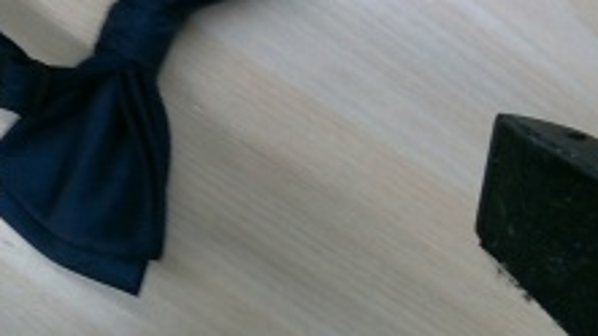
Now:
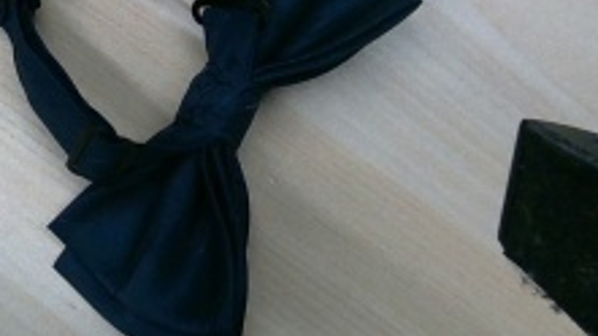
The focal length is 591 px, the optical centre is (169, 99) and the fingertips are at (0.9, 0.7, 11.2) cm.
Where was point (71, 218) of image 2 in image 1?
[0, 154]
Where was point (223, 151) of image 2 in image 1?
[138, 74]
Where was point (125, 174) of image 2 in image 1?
[47, 104]
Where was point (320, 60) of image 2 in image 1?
out of view
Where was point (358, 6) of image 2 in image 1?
out of view
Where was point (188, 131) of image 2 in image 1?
[103, 57]
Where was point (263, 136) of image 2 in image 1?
[186, 65]
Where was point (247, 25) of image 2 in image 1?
out of view
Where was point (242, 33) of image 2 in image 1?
out of view
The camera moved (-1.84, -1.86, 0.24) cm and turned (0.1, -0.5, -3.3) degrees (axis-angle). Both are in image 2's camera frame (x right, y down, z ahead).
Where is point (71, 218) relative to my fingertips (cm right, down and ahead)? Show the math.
In image 1: (0, 154)
Lens distortion: small
Without the rotation = (0, 154) rotated by (-0.1, 0.5, 3.3) degrees = (3, 145)
Disparity in y = 145 − 218 = -73 px
Pixels from centre = 145 − 99 = 46 px
Depth = (focal length × move down − pixels from centre × move ahead) ÷ disparity = (591 × (-1.86) − 46 × 0.24) ÷ (-73) = (-1099.26 − 11.04) ÷ (-73) = -1110.3 ÷ (-73) = 15.2 cm
Right of the camera = (x − centre x) × depth ÷ focal length = (71 − 169) × 15.2 ÷ 591 = -2.5 cm
Down from the camera = (y − centre y) × depth ÷ focal length = (218 − 99) × 15.2 ÷ 591 = 3.1 cm
From the fingertips = (right, down, depth) − fingertips = (-2.5, 3.1, 15.2) − (0.9, 0.7, 11.2) = (-3.4, 2.4, 4.0) cm
Between the fingers? no
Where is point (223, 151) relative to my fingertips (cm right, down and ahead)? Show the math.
In image 1: (138, 74)
Lens distortion: small
Without the rotation = (138, 74) rotated by (-0.1, 0.5, 3.3) degrees = (145, 73)
Disparity in x = 145 − 223 = -78 px
Pixels from centre = 145 − 169 = -24 px
Depth = (focal length × move right − pixels from centre × move ahead) ÷ disparity = (591 × (-1.84) − (-24) × 0.24) ÷ (-78) = (-1087.44 − (-5.76)) ÷ (-78) = -1081.68 ÷ (-78) = 13.9 cm
Right of the camera = (x − centre x) × depth ÷ focal length = (223 − 169) × 13.9 ÷ 591 = 1.3 cm
Down from the camera = (y − centre y) × depth ÷ focal length = (151 − 99) × 13.9 ÷ 591 = 1.2 cm
From the fingertips = (right, down, depth) − fingertips = (1.3, 1.2, 13.9) − (0.9, 0.7, 11.2) = (0.4, 0.5, 2.7) cm
Between the fingers? no
